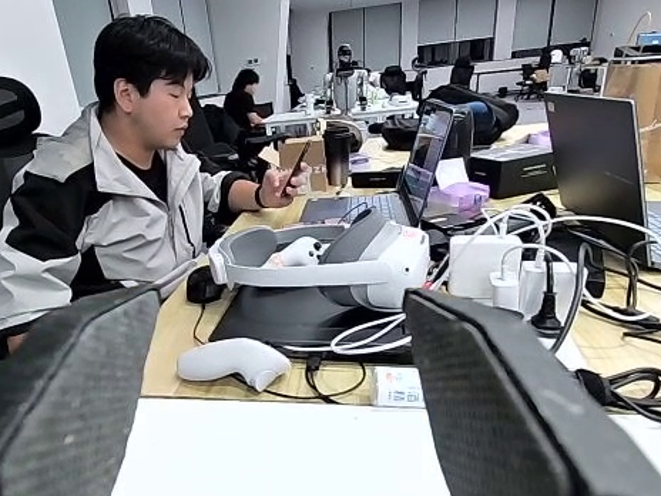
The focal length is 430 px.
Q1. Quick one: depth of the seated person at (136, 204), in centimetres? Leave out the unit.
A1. 87.0

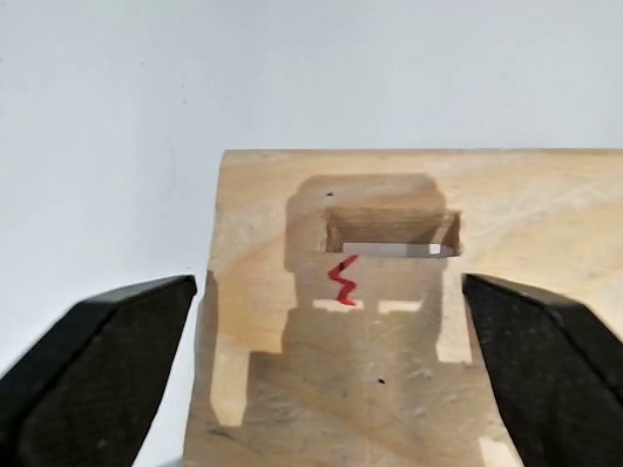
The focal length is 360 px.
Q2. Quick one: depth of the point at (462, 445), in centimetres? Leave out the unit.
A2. 8.3

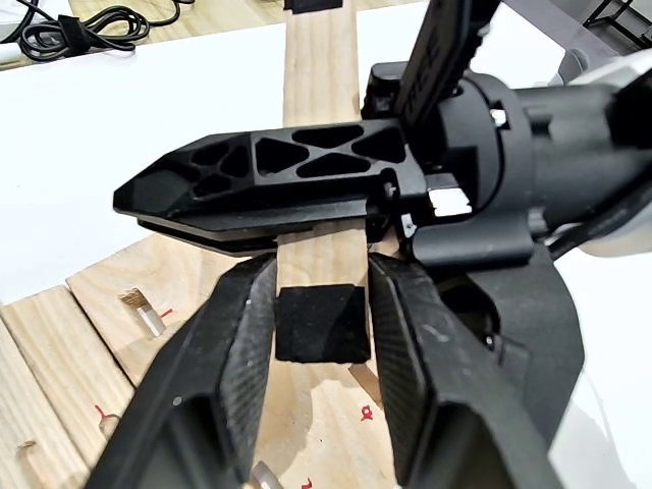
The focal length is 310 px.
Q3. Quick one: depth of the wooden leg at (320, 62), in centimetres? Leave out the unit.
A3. 11.3

